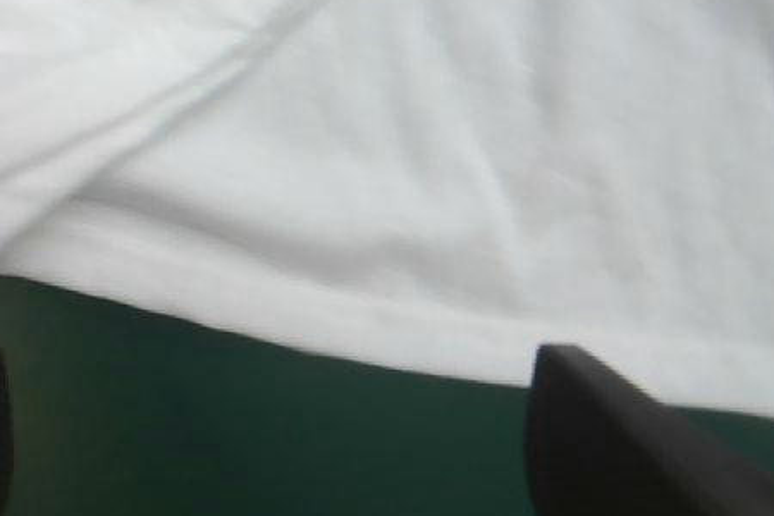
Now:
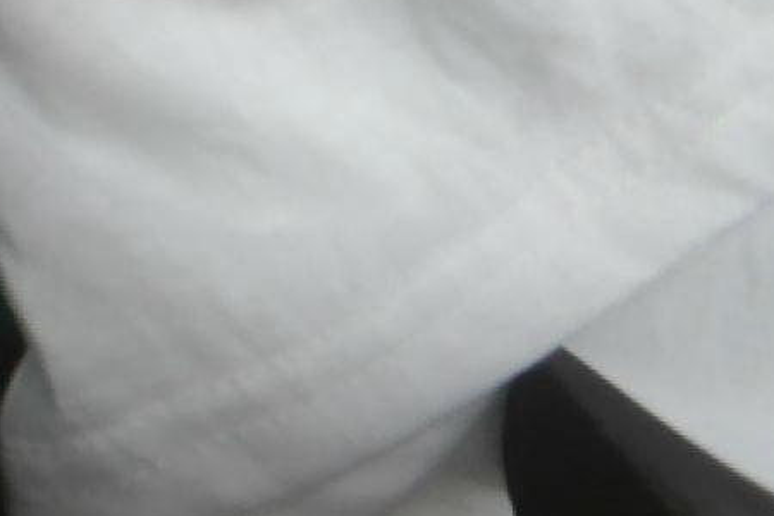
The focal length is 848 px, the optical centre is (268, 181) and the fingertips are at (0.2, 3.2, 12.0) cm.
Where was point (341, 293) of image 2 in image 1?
[30, 72]
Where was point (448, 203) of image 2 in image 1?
[92, 37]
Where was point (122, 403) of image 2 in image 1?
out of view
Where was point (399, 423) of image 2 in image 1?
[57, 134]
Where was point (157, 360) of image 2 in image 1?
out of view
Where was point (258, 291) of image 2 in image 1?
out of view
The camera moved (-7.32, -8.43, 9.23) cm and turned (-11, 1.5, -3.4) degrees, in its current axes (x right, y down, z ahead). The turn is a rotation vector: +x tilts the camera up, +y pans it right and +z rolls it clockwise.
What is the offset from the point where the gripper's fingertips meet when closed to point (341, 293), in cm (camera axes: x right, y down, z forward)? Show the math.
In image 1: (30, 72)
Lens distortion: small
Corrected for the turn = (30, 72) rotated by (11, -1.5, 3.4) degrees = (6, -117)
Parallax in y = -117 - 293 = -410 px
Pixels from centre = -117 - 181 = -298 px
Depth = (focal length * move down - pixels from centre * move ahead) / parallax = (848 * (-8.43) - (-298) * 9.23) / (-410) = (-7148.64 - (-2750.54)) / (-410) = -4398.1 / (-410) = 10.7 cm
Right of the camera = (x - centre x) * depth / focal length = (341 - 268) * 10.7 / 848 = 0.9 cm
Down from the camera = (y - centre y) * depth / focal length = (293 - 181) * 10.7 / 848 = 1.4 cm
Offset = (right, down, depth) - fingertips = (0.9, 1.4, 10.7) - (0.2, 3.2, 12.0) = (0.7, -1.8, -1.3) cm
Between the fingers? no
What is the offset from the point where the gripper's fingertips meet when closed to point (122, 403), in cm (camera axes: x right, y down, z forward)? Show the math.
In image 1: out of view, so can't triangulate
Estimated depth ≈ 10.1 cm
Right of the camera = (x - centre x) * depth / focal length = (122 - 268) * 10.1 / 848 = -1.7 cm
Down from the camera = (y - centre y) * depth / focal length = (403 - 181) * 10.1 / 848 = 2.6 cm
Offset = (right, down, depth) - fingertips = (-1.7, 2.6, 10.1) - (0.2, 3.2, 12.0) = (-1.9, -0.6, -1.9) cm
Between the fingers? maybe
